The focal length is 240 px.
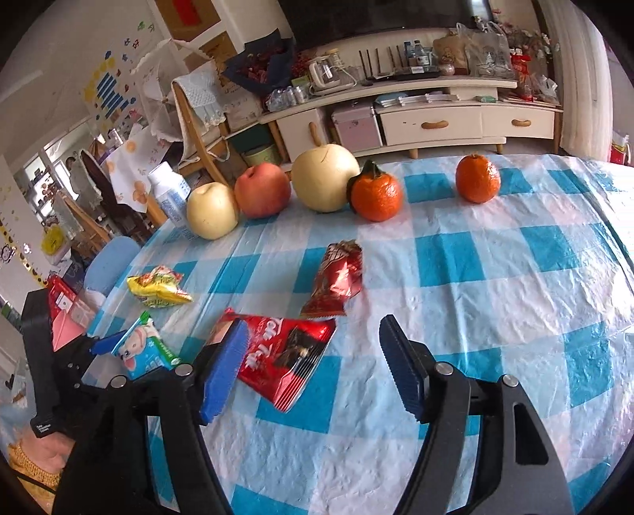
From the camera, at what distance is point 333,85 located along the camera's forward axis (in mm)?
1027

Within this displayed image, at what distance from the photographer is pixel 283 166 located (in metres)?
1.391

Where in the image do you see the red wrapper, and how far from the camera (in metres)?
(277, 357), 0.154 metres

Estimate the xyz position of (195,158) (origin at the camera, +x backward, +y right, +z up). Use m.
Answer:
(-1.195, -0.673, 0.574)

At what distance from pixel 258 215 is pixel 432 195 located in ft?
0.721

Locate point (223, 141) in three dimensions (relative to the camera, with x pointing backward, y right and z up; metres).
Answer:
(-1.374, -0.585, 0.761)

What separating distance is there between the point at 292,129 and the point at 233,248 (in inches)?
44.29

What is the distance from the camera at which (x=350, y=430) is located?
4.73 inches

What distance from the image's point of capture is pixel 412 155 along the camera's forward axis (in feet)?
3.759

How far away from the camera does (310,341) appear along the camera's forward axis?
16.0cm

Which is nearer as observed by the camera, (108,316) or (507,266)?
(507,266)

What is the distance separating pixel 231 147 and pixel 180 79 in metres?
0.622

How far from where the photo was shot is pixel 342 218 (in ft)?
0.879

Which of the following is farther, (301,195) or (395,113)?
(395,113)

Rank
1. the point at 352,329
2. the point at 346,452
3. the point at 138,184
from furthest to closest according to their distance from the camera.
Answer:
the point at 138,184 > the point at 352,329 > the point at 346,452

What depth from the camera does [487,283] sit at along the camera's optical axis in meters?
0.151

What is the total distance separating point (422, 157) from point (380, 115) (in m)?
0.320

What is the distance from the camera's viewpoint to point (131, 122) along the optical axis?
1033 millimetres
